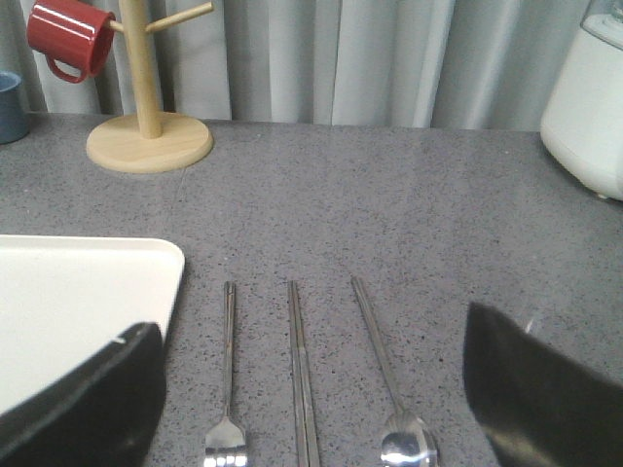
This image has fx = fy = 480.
The tray at pixel 72,291 sits 0.34 m from the gripper's fingertips.
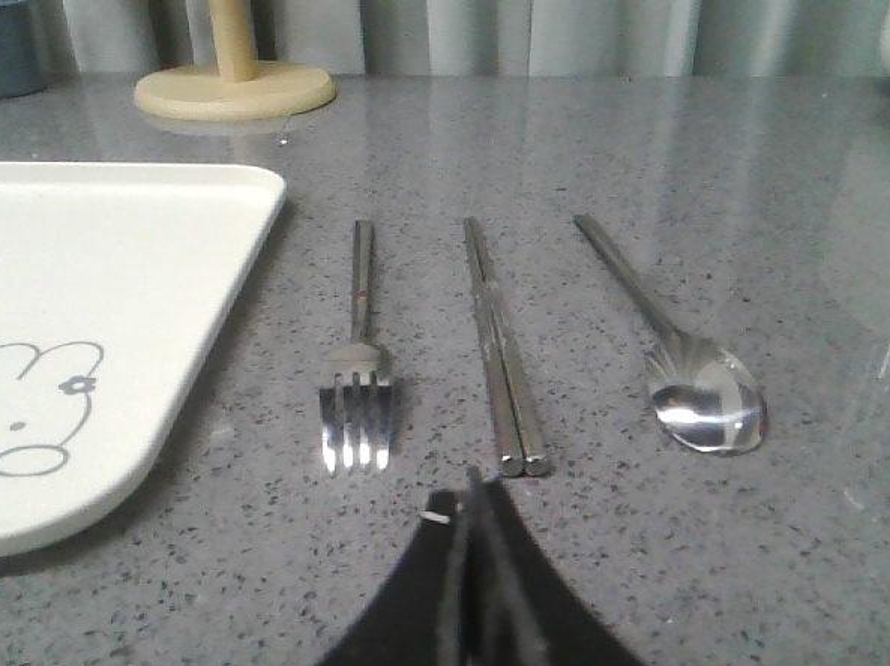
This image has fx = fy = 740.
The tray at pixel 117,263 sits 0.27 m from the gripper's fingertips.
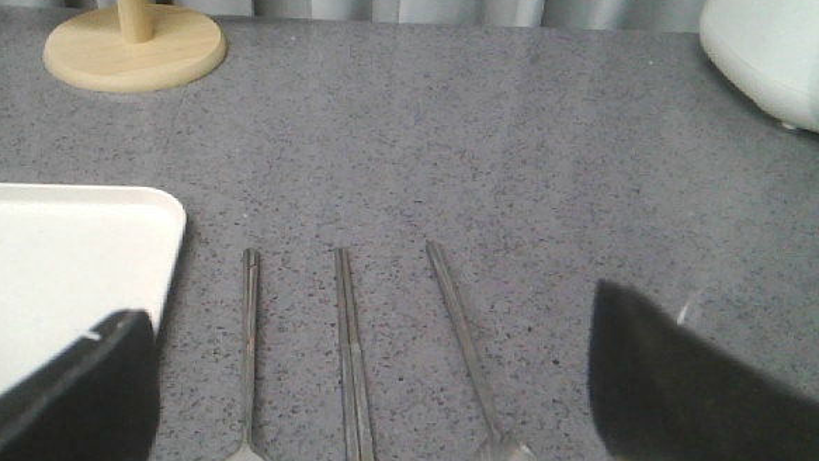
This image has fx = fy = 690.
The tray at pixel 27,264 sits 0.34 m from the gripper's fingertips.
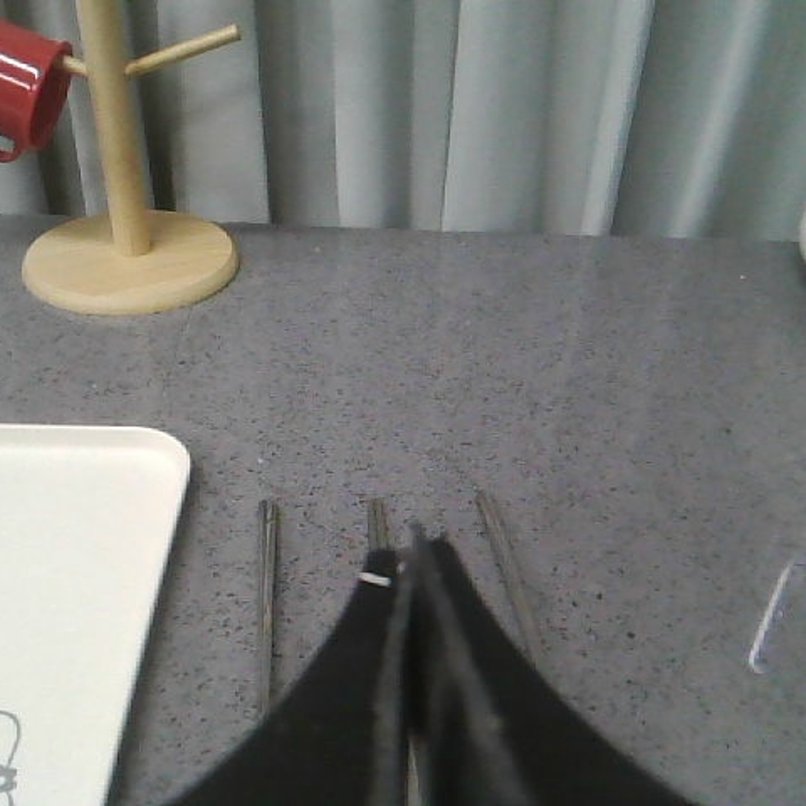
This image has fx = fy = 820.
The tray at pixel 19,538 sits 0.33 m from the gripper's fingertips.
